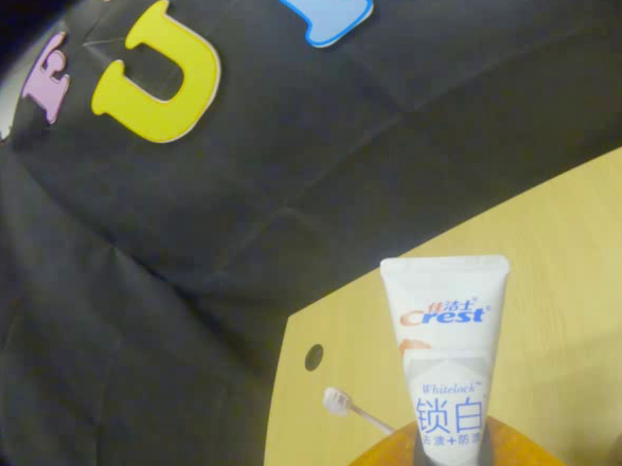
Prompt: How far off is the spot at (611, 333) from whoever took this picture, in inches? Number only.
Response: 8.2

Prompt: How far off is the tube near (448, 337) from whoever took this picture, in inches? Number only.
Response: 3.7

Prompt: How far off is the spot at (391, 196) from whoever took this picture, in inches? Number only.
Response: 24.6

